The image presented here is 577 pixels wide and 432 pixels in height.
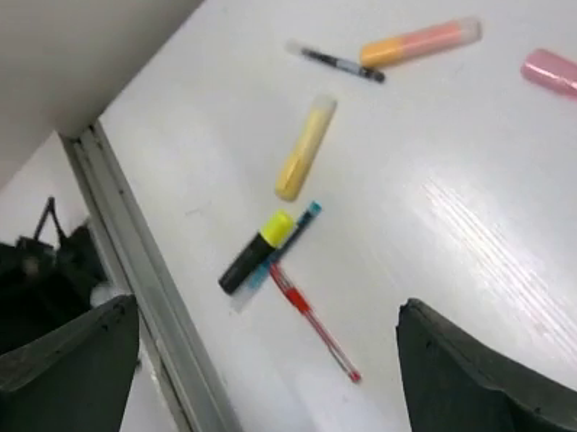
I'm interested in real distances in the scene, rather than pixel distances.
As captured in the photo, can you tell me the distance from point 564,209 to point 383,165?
170 millimetres

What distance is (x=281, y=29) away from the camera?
0.690 meters

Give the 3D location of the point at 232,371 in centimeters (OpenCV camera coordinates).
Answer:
(-5.7, 16.0, 57.8)

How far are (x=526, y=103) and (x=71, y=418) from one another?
1.599ft

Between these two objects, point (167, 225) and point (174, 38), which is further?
point (174, 38)

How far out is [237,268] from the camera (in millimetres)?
596

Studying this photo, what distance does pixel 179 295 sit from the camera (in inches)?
25.58

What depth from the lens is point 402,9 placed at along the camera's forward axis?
60.4 cm

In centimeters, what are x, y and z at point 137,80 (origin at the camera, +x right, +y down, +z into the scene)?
(-21.6, -19.3, 81.7)

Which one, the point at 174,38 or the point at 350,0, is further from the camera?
the point at 174,38

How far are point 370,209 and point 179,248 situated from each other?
0.803 feet

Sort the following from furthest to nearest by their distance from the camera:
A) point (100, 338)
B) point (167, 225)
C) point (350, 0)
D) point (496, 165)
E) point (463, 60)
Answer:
1. point (167, 225)
2. point (350, 0)
3. point (463, 60)
4. point (496, 165)
5. point (100, 338)

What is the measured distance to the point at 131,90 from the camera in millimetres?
816

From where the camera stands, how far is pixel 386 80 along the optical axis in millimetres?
586

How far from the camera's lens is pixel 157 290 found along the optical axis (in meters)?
0.667

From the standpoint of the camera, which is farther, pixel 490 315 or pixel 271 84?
pixel 271 84

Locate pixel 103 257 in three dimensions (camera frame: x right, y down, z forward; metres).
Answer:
(-0.232, 0.052, 0.713)

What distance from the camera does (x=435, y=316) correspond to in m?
0.126

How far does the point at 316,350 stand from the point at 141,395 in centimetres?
22.3

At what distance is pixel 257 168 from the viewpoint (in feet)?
2.110

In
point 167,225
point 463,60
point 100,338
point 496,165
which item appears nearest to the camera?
point 100,338

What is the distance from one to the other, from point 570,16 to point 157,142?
495mm

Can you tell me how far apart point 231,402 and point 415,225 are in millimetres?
254
